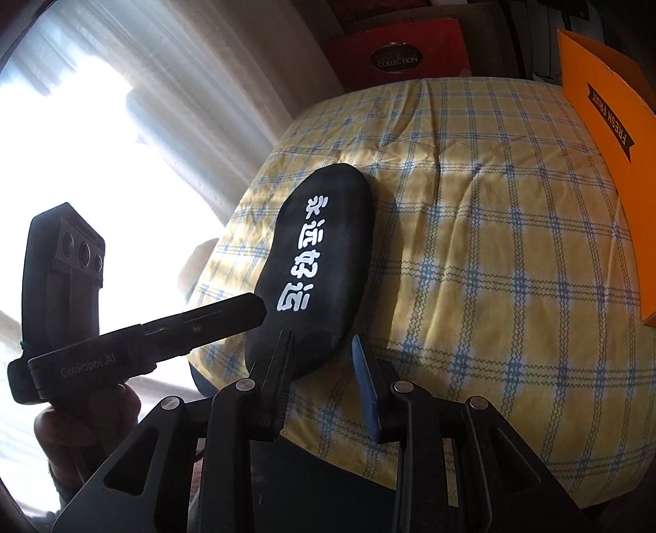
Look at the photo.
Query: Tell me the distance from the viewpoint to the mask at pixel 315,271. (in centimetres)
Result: Looks like 15.6 centimetres.
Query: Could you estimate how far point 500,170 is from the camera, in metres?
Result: About 0.140 metres from the camera.
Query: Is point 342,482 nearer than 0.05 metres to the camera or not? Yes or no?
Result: no
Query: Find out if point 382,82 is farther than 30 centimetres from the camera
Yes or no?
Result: yes
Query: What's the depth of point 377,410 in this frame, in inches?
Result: 2.8 inches or so.
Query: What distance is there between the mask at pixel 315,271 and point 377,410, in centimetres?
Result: Approximately 9.9 centimetres.
